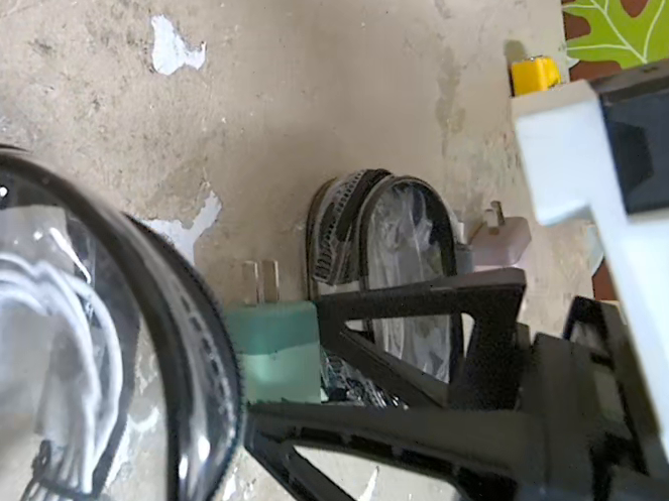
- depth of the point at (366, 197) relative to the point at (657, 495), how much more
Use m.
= 0.129
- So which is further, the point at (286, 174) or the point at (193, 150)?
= point at (286, 174)
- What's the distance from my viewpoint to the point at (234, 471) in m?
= 0.265
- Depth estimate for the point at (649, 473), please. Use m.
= 0.188
